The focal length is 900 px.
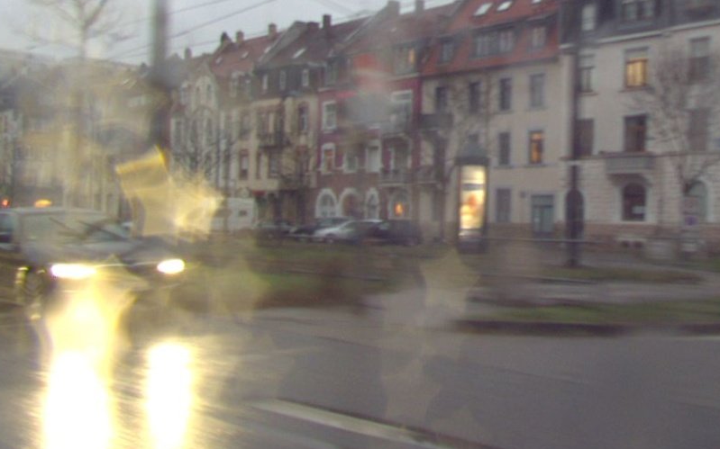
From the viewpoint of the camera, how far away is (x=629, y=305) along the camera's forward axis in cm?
1219

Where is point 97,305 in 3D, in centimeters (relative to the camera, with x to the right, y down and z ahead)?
(-333, 101, 1222)

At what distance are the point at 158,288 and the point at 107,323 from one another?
832 millimetres

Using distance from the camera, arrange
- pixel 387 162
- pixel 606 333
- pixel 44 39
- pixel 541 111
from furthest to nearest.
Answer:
pixel 387 162 → pixel 541 111 → pixel 44 39 → pixel 606 333

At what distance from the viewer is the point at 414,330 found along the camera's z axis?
10516 millimetres

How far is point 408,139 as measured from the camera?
492 inches

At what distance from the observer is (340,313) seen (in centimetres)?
1239

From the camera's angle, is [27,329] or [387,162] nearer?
[27,329]

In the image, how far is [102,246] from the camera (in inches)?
474

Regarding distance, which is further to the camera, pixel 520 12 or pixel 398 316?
pixel 520 12

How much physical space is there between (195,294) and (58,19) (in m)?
8.99

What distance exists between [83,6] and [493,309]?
39.6 ft

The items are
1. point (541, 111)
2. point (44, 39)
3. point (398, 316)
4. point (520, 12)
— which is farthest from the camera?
point (520, 12)

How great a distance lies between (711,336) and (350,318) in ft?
14.7

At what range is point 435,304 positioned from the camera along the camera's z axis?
13139 mm

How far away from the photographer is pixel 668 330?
9839 mm

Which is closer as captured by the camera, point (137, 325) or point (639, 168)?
point (137, 325)

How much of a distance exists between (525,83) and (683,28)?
36.4 feet

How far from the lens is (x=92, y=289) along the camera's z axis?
40.0 feet

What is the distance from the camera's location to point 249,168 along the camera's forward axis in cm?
7676

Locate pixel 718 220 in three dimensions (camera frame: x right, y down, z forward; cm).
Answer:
(1738, -19, 4176)

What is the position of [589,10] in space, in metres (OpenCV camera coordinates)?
(12.80, -11.65, 48.65)

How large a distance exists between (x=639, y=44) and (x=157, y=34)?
35.1 m
